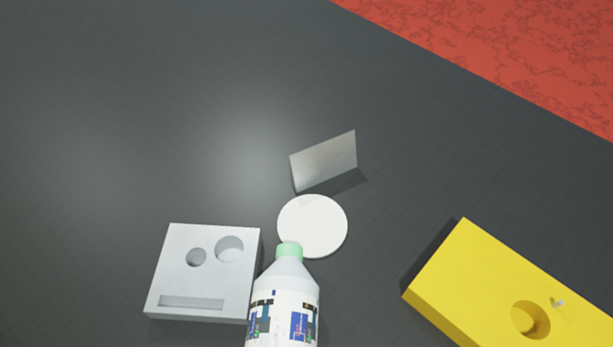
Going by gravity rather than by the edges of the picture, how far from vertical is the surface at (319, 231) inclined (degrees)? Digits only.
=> 90
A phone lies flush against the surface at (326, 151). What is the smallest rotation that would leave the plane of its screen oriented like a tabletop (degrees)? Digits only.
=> 72
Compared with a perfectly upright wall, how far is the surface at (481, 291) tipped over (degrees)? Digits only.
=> 90
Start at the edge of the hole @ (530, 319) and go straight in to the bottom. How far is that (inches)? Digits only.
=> 1
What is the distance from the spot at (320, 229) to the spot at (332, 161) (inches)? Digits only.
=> 4
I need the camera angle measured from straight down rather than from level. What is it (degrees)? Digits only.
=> 35
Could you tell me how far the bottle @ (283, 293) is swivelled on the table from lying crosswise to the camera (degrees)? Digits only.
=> 86
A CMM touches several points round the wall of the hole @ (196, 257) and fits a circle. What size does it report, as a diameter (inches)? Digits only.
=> 1
